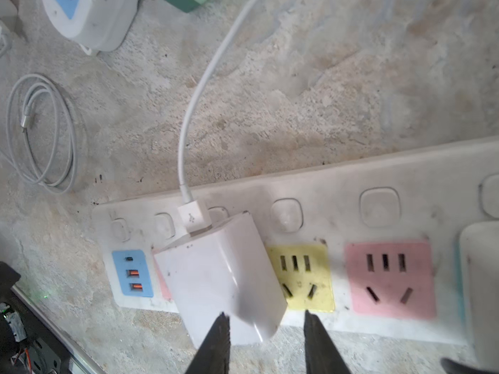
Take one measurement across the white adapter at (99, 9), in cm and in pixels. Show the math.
Actual span ≈ 6.5 cm
Opposite edges: (44, 9), (136, 9)
Apparent span = 136 − 44 = 92 px
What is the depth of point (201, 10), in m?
0.15
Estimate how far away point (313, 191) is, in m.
0.12
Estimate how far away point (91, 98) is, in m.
0.21
